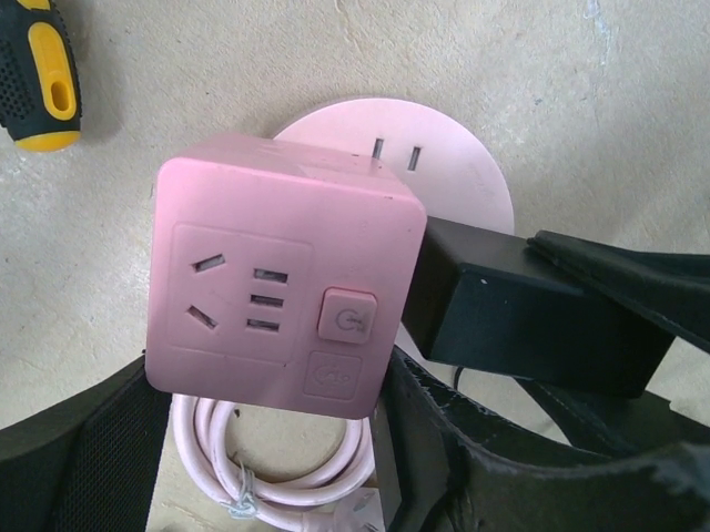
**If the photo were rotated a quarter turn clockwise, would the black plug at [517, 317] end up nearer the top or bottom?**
bottom

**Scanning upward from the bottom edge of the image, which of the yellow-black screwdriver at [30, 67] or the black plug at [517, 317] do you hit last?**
the yellow-black screwdriver

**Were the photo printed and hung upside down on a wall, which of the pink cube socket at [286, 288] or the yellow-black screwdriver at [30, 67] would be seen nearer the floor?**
the yellow-black screwdriver

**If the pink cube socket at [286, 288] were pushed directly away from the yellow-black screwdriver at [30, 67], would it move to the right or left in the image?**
right

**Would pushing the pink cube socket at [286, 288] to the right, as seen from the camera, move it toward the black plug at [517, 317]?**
yes

